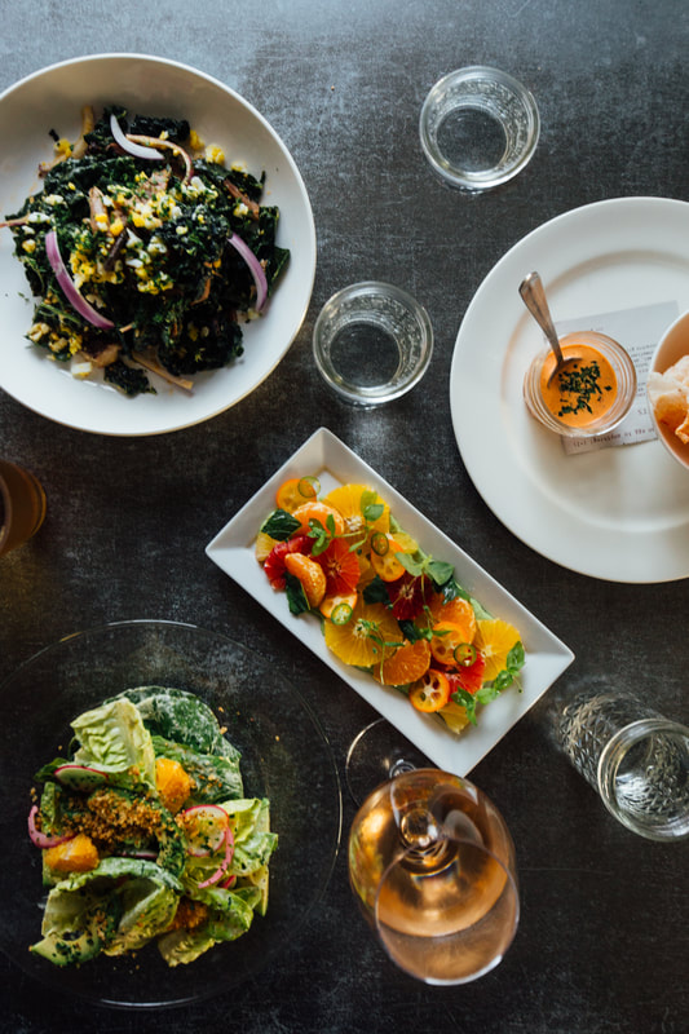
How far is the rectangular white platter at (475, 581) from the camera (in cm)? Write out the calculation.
Edges: (262, 486), (520, 720)
Real size ~ 25.8 cm
Size in the image = sqrt((520 - 262)**2 + (720 - 486)**2) = 348 px
Focal length ~ 1320 px
Depth = focal length * real size / size in the image = 1320 * 25.8 / 348 = 97.9 cm
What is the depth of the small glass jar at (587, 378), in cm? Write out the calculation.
Edges: (523, 384), (637, 384)
Real size ~ 8.3 cm
Size in the image = 637 - 523 = 114 px
Depth = focal length * real size / size in the image = 1320 * 8.3 / 114 = 96.1 cm
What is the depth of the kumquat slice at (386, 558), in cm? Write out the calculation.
Edges: (388, 534), (388, 582)
Real size ~ 3.5 cm
Size in the image = 582 - 534 = 48 px
Depth = focal length * real size / size in the image = 1320 * 3.5 / 48 = 96.2 cm
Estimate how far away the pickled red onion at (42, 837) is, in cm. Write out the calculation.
Edges: (30, 808), (68, 840)
Real size ~ 3.5 cm
Size in the image = sqrt((68 - 30)**2 + (840 - 808)**2) = 50 px
Depth = focal length * real size / size in the image = 1320 * 3.5 / 50 = 92.4 cm
